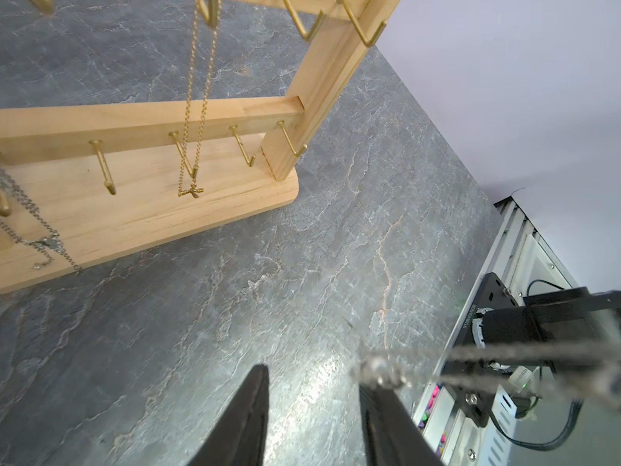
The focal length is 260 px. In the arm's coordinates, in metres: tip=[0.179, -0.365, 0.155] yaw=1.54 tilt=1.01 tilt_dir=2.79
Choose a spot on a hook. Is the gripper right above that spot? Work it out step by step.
Hook: at (307, 36)
Where the gripper would land: (231, 373)
Offset right in the image ≈ -0.008 m (as if seen from straight overhead; perspective puts the point's pixel right of the landing spot)
Offset up in the image ≈ 0.169 m
Image right, in the arm's axes = (cos(yaw), sin(yaw)) = (cos(1.54), sin(1.54)) = (0.031, 1.000)
Image up, in the arm's axes = (-sin(yaw), cos(yaw)) = (-1.000, 0.031)
Move = offset right · image right + offset up · image up = -0.008 · (0.031, 1.000) + 0.169 · (-1.000, 0.031) = (-0.169, -0.003) m
New position = tip + move = (0.179, -0.365) + (-0.169, -0.003) = (0.010, -0.368) m
Distance to move = √((-0.169)² + (-0.003)²) = 0.169 m
Lined up (within 0.02 m)? 0.169 ≥ 0.02, so no
